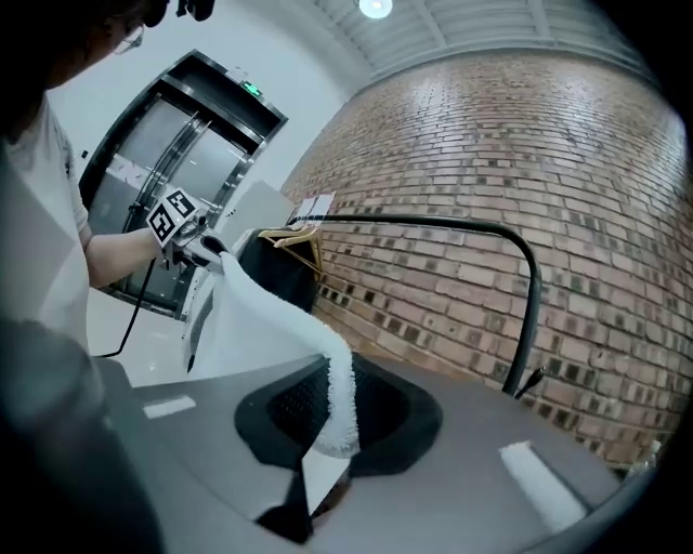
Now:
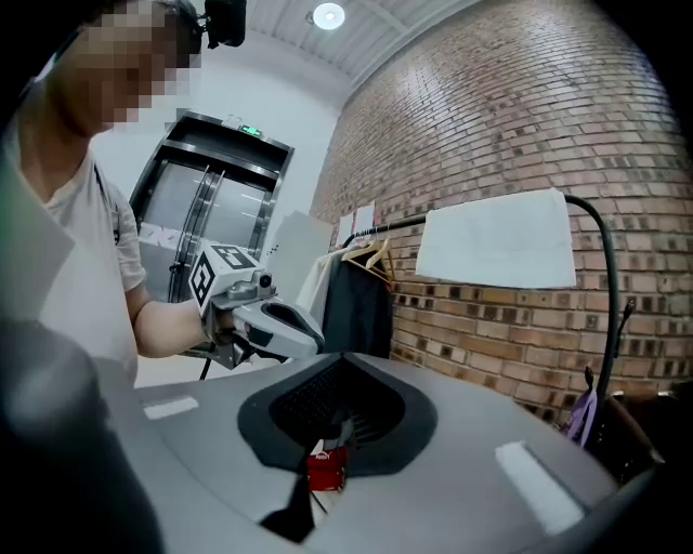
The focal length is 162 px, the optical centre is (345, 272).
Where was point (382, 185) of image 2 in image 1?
[348, 179]
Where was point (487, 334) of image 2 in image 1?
[385, 346]
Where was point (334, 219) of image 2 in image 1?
[298, 199]
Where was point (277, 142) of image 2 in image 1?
[274, 108]
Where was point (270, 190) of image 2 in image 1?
[249, 153]
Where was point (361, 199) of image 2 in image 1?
[326, 187]
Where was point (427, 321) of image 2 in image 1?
[338, 318]
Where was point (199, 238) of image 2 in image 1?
[166, 182]
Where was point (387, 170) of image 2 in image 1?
[358, 166]
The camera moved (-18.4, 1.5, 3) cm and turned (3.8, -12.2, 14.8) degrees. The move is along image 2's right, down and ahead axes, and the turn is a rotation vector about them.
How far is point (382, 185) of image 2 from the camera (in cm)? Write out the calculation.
Same point in image 1: (348, 179)
Lens distortion: too large to triangulate
Depth ≈ 110.7 cm
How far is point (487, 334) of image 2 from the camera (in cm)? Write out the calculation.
Same point in image 1: (385, 346)
Lens distortion: too large to triangulate
Depth ≈ 44.8 cm
